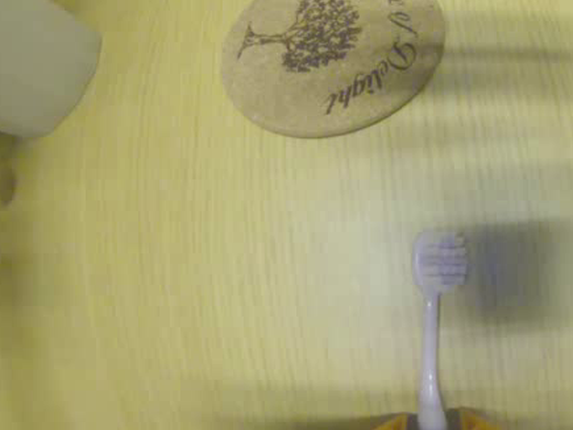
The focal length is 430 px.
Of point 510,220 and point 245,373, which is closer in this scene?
point 510,220

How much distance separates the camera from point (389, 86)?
14.2cm

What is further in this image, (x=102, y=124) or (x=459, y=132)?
(x=102, y=124)

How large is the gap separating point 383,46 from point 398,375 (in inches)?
5.10

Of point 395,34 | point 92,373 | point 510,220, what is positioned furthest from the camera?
point 92,373

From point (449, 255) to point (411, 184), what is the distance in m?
0.029

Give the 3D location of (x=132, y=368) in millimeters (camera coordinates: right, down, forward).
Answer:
(-70, 68, 166)

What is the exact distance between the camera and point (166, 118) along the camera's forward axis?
0.568 ft

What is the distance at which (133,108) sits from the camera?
0.181 metres

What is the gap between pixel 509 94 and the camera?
129 millimetres

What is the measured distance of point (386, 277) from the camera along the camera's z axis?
135 millimetres

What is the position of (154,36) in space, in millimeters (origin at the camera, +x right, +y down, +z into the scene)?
(-69, -96, 185)

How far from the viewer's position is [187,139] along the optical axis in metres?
0.168

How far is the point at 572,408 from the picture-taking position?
10.7cm

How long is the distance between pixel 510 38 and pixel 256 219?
117 mm

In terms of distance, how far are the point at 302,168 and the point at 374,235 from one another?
3.7 cm

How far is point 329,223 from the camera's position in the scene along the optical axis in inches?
5.65

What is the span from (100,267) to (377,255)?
0.390ft

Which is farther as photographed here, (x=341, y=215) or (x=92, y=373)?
(x=92, y=373)

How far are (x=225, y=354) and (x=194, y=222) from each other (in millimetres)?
55

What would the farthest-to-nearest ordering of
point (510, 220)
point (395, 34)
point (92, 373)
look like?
point (92, 373), point (395, 34), point (510, 220)

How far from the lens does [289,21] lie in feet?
0.519

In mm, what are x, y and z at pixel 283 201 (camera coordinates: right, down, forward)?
(-1, -6, 150)
